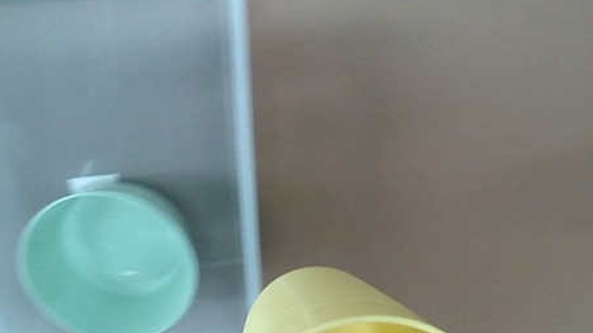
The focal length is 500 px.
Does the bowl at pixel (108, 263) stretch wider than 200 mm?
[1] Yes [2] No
2
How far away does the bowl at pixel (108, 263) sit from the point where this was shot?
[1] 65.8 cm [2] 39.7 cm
2
